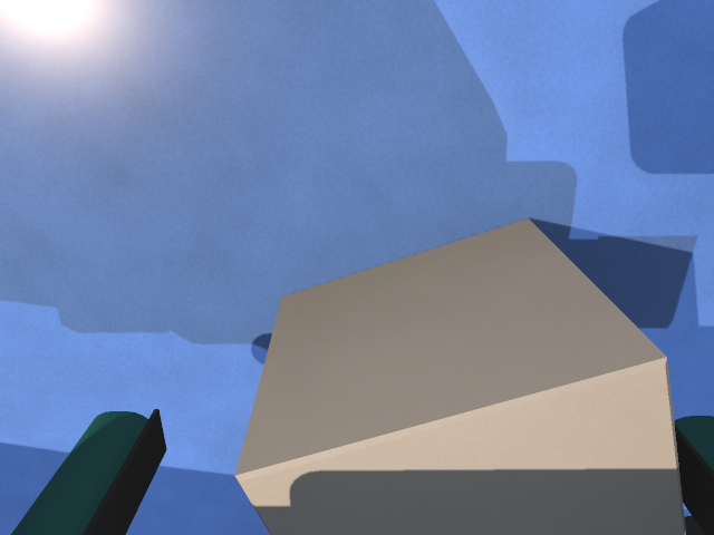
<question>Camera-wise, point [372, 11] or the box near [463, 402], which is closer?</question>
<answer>box near [463, 402]</answer>
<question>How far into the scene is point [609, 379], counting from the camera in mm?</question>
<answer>77</answer>
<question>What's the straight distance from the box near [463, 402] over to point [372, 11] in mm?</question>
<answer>88</answer>
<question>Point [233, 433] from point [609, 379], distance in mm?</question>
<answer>124</answer>
